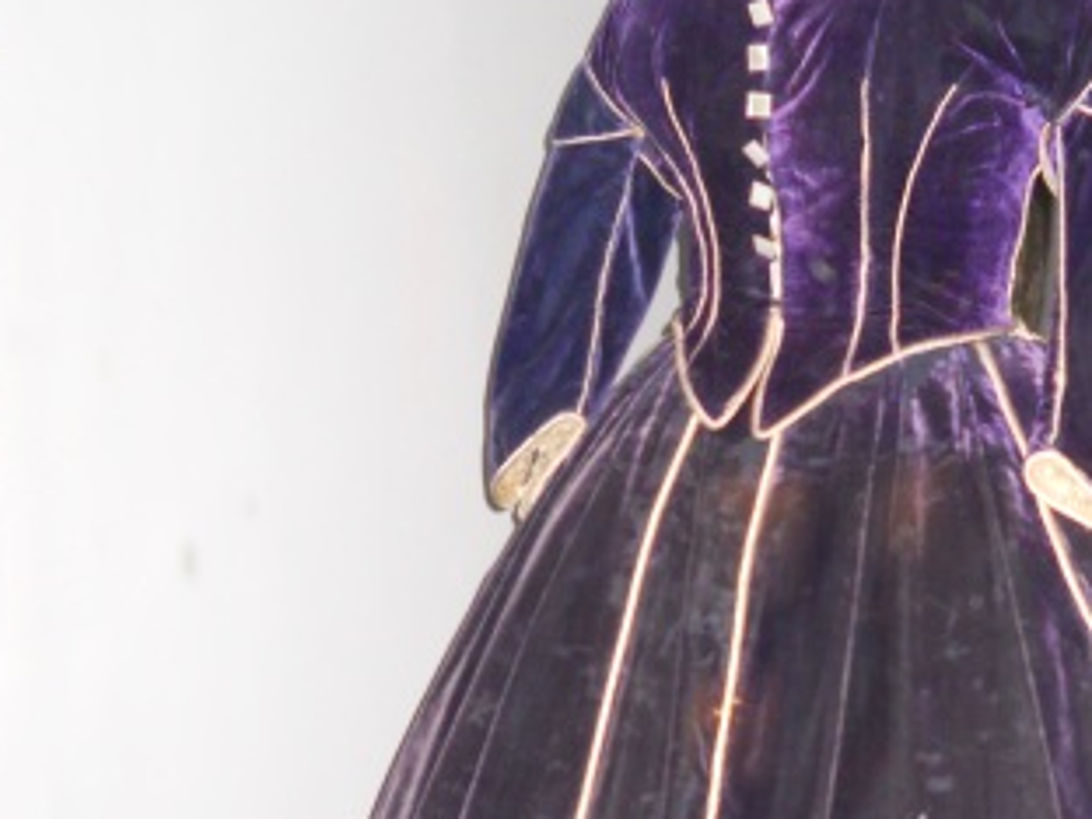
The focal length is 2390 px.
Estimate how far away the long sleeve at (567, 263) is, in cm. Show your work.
Edge pixels: (624, 117), (514, 517)
True size ≈ 33.3 cm
Apparent size = √((624 - 514)² + (517 - 117)²) = 415 px
Distance = focal length · true size / apparent size = 2390 · 33.3 / 415 = 191.8 cm
